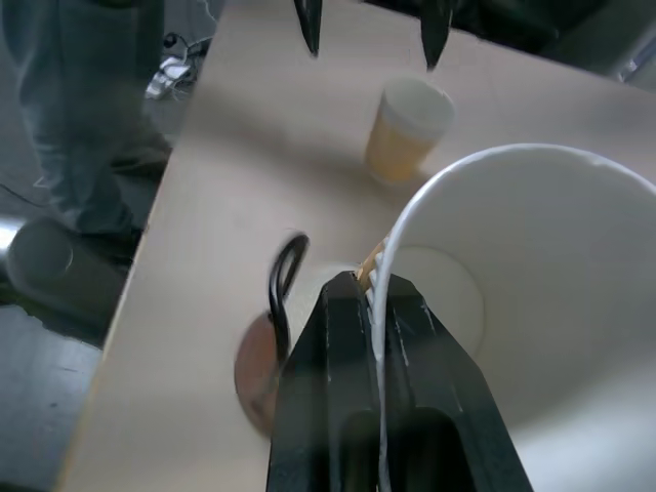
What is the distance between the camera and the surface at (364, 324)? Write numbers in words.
sixty-seven millimetres
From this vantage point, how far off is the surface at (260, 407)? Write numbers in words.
two hundred seventy-two millimetres
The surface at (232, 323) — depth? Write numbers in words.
three hundred four millimetres
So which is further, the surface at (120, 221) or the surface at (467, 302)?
the surface at (120, 221)
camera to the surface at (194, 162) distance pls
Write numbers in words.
three hundred seventy-eight millimetres
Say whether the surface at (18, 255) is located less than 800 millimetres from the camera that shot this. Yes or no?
yes
